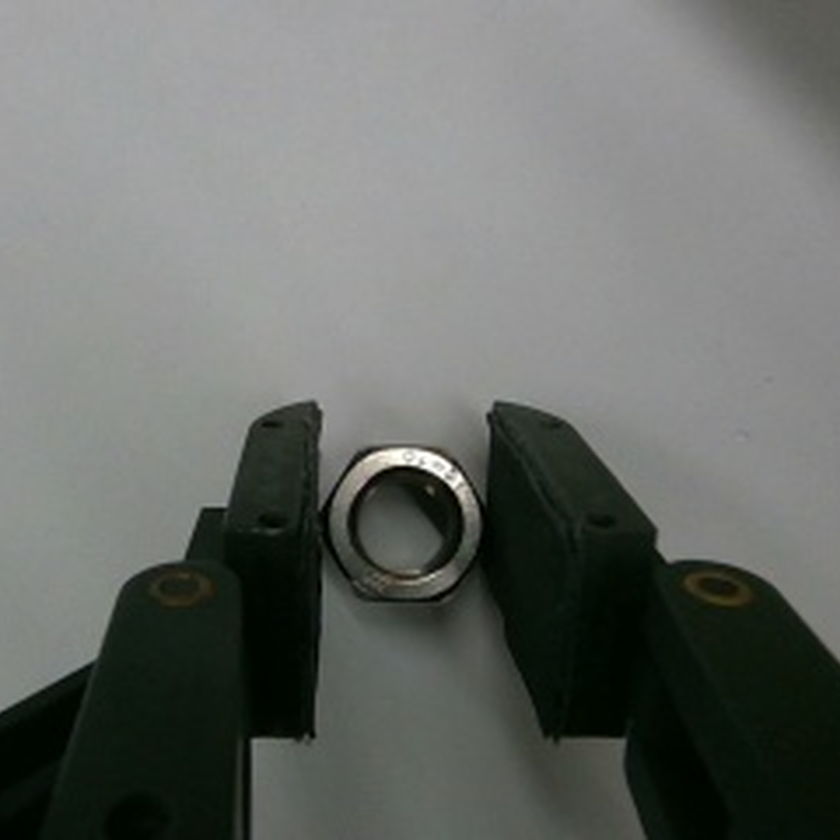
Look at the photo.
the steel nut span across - 1.7 centimeters
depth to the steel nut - 8.5 centimeters
